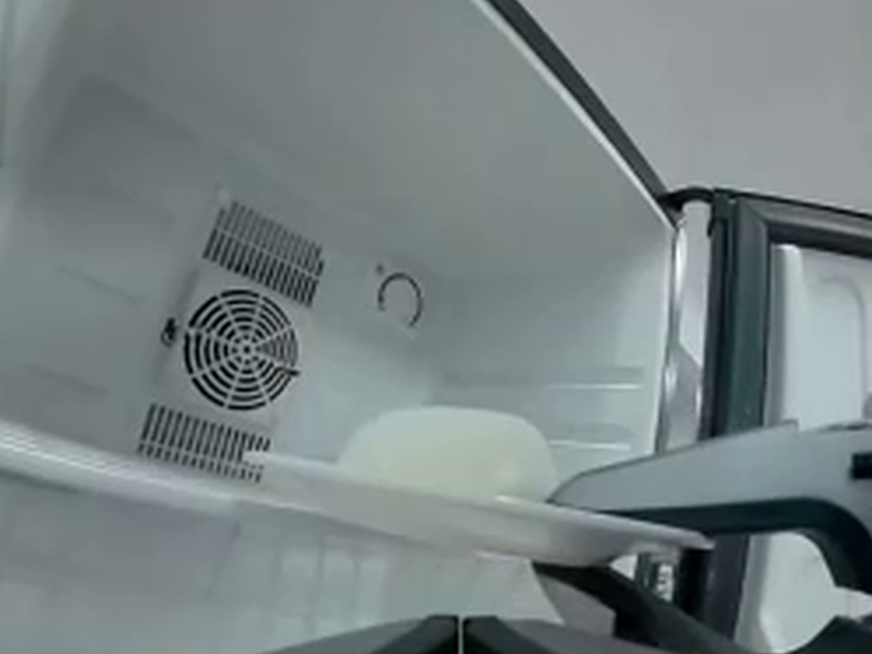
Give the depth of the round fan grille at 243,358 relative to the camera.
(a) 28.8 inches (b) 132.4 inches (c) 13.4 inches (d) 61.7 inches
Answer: c
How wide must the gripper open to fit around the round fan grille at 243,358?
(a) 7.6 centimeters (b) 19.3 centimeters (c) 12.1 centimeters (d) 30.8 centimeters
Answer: a
